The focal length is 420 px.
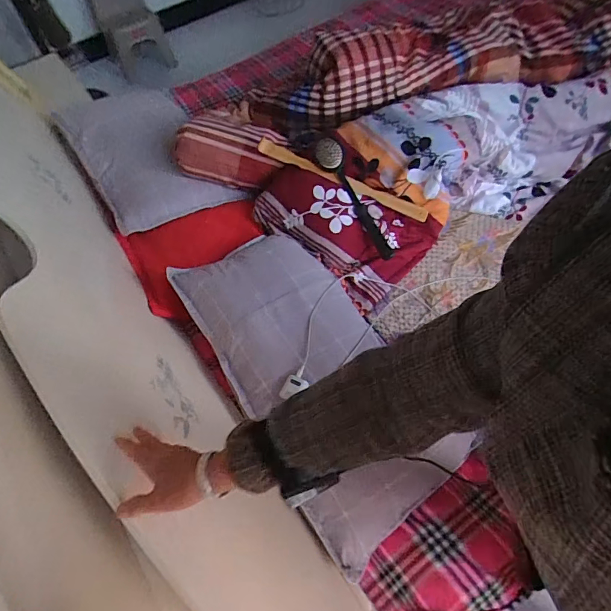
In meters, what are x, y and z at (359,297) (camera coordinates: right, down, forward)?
(0.133, -0.019, 1.033)

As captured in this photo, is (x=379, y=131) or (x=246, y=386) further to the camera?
(x=379, y=131)

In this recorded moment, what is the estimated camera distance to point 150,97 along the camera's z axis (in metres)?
1.44

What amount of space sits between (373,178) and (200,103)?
82.8 cm

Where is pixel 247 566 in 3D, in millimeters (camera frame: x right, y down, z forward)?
(-99, 451, 722)

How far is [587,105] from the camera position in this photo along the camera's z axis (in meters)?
1.24

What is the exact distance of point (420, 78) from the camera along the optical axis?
119.9 centimetres

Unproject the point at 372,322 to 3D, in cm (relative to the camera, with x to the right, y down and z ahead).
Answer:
(16.3, 4.1, 102.6)

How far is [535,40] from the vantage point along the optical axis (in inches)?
51.72

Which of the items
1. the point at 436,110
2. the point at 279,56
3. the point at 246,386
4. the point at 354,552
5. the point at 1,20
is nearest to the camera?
the point at 354,552

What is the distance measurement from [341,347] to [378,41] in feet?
2.93

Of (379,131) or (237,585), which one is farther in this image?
(379,131)

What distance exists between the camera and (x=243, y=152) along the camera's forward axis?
1126 millimetres

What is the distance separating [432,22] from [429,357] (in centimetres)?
144.3

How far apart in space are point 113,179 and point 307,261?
0.58 metres

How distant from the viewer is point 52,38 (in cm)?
212.4

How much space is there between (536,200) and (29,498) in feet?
4.28

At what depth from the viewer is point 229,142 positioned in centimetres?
112.1

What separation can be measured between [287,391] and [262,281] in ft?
0.80

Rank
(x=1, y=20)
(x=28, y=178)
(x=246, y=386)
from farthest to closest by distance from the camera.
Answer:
1. (x=1, y=20)
2. (x=28, y=178)
3. (x=246, y=386)

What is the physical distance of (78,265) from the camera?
0.92 metres

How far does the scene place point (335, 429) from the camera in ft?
1.31

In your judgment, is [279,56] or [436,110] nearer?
[436,110]
